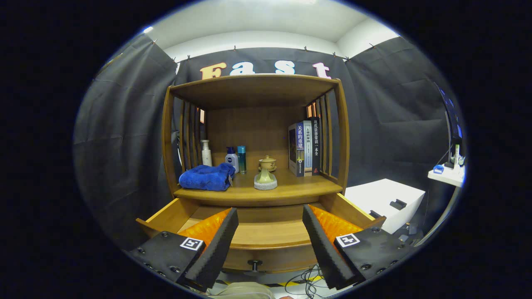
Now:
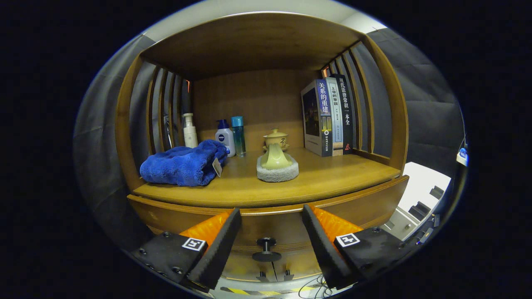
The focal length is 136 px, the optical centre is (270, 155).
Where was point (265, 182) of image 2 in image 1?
[258, 190]
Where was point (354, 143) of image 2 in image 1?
[320, 167]
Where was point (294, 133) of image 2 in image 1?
[281, 158]
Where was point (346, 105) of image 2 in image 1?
[316, 141]
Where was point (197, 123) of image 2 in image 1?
[211, 147]
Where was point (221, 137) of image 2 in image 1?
[229, 159]
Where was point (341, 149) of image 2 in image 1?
[310, 172]
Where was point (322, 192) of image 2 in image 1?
[285, 195]
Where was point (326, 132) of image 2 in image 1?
[299, 160]
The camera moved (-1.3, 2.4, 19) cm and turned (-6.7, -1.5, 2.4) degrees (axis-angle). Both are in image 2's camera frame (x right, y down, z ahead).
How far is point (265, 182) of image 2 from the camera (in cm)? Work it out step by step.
Match in image 1: (258, 190)
Lens distortion: too large to triangulate
Estimated depth: about 21.1 cm
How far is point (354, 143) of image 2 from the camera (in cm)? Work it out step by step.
Match in image 1: (320, 167)
Lens distortion: too large to triangulate
Estimated depth: about 31.9 cm
